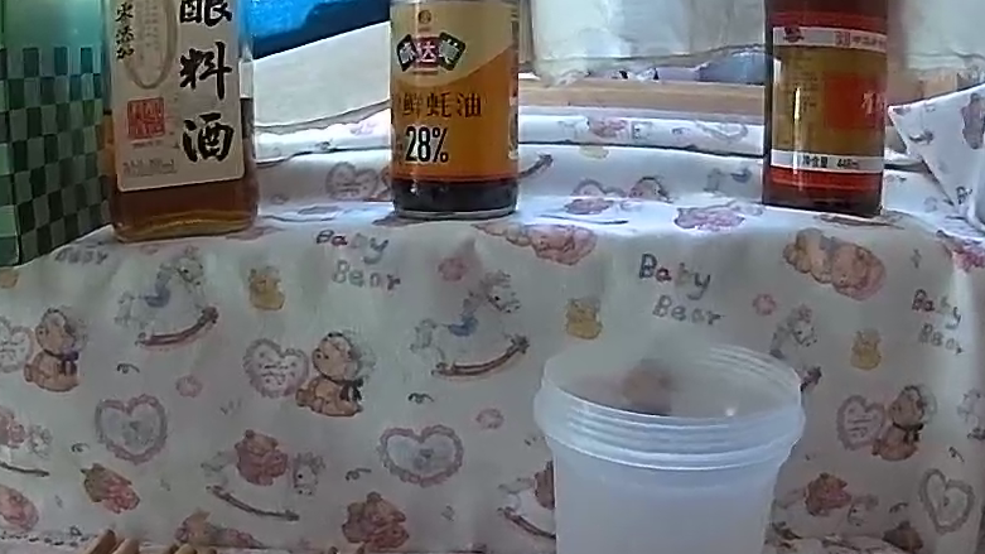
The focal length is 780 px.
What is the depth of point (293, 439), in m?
0.325
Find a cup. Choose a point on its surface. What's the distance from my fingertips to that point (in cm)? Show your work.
Where the fingertips would meet: pixel (535, 552), depth ≈ 12.9 cm
Cup: pixel (660, 499), depth ≈ 23.8 cm
Ahead = object depth − fingertip depth = 23.8 − 12.9 = 10.9 cm
Right of the fingertips ≈ 4.0 cm
Down from the fingertips ≈ 1.4 cm
Straight-line distance = √(ahead² + right² + down²) = √(10.9² + 4.0² + 1.4²) = 11.7 cm
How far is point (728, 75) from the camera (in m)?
0.481
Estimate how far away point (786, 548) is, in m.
0.346
